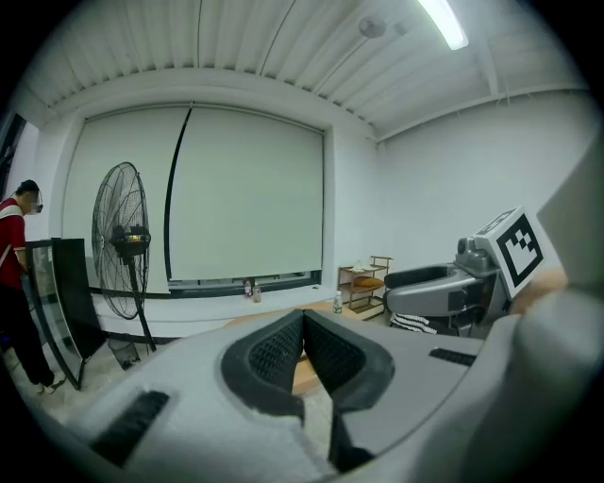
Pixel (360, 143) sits 1.88 m from the camera.
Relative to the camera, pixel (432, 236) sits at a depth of 1.53 m.
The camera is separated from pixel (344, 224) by 1.75 m.
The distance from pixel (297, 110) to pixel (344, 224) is 1.57 m.
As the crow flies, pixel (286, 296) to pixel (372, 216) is 1.65 m.
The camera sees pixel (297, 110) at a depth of 1.40 m.
